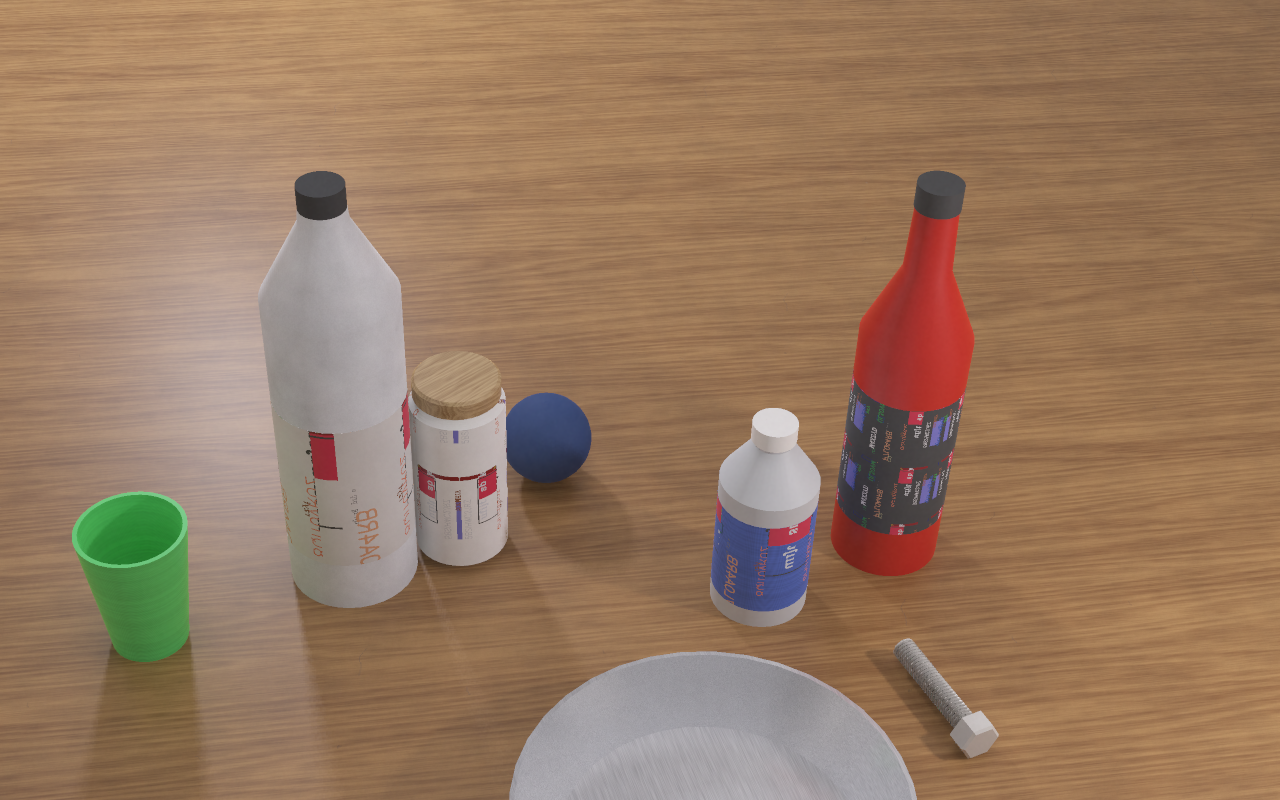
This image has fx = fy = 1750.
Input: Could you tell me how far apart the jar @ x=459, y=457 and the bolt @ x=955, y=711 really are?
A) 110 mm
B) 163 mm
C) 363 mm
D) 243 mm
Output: C
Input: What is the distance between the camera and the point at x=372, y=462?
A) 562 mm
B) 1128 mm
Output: B
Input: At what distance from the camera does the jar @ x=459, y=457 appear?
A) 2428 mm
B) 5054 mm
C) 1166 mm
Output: C
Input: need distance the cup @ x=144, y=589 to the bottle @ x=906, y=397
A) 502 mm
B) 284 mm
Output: A
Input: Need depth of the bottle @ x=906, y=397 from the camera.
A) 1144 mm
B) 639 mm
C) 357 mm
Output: A
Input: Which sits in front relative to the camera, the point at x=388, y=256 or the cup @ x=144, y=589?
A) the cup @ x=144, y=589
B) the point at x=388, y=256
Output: A
